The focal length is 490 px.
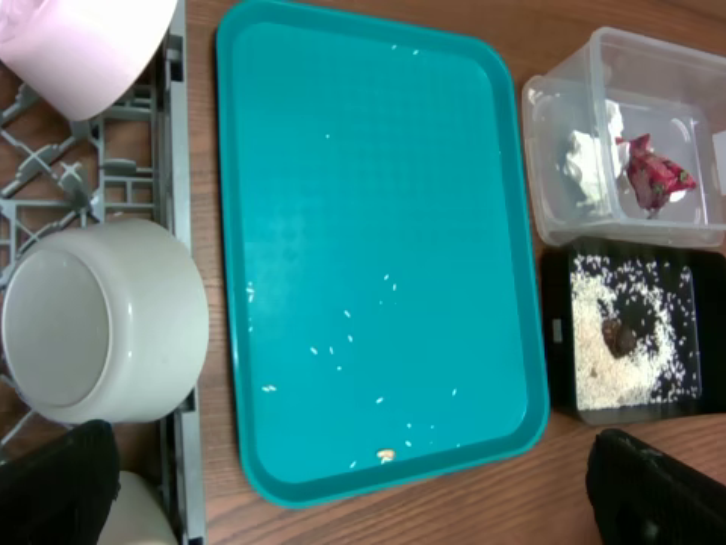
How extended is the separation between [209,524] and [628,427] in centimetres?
44.9

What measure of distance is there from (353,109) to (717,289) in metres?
0.502

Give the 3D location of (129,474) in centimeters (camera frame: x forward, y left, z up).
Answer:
(31.5, 15.2, -13.1)

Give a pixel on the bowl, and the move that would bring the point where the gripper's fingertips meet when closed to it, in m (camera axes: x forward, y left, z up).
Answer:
(105, 341), offset (0.138, 0.122, 0.001)

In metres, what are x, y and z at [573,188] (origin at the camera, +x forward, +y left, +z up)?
(0.543, -0.232, 0.092)

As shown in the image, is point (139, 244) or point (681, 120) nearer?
point (139, 244)

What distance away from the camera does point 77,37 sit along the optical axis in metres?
0.243

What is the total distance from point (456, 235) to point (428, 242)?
0.108 ft

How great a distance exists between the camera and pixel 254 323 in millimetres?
381

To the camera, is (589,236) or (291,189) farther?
(589,236)

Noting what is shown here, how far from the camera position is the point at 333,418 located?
399 mm

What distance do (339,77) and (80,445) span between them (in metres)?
0.413

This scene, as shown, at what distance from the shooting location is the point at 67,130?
0.342 meters

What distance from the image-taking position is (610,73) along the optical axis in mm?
540

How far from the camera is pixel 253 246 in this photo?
0.389 m

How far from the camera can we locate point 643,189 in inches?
20.06

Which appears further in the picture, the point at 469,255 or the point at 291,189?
the point at 469,255

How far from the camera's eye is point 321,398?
39.7 centimetres
